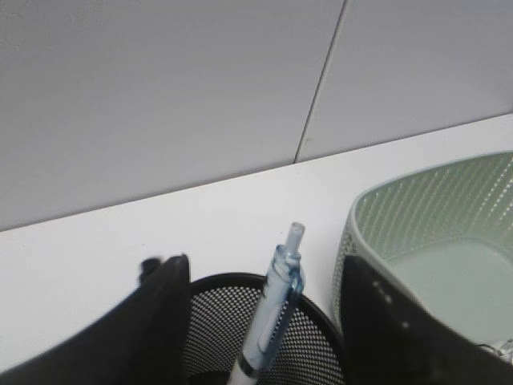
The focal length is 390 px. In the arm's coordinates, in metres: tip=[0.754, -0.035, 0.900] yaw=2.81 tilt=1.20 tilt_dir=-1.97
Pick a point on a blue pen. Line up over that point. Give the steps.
Blue pen: at (276, 318)
Spot straight below the gripper: (237, 367)
Offset right in the picture: about 0.013 m
Offset up in the picture: about 0.014 m
Picture right, in the arm's axes = (cos(yaw), sin(yaw)) = (cos(2.81), sin(2.81)) = (-0.946, 0.326)
Picture up, in the arm's axes = (-sin(yaw), cos(yaw)) = (-0.326, -0.946)
Move = offset right * picture right + offset up * picture up = 0.013 * (-0.946, 0.326) + 0.014 * (-0.326, -0.946) = (-0.017, -0.009) m
Target = tip + move = (0.754, -0.035) + (-0.017, -0.009) = (0.737, -0.044) m
Length of the move = sqrt((-0.017)^2 + (-0.009)^2) = 0.019 m
Lined up before the move (within 0.02 m)? 0.019 < 0.02, so yes
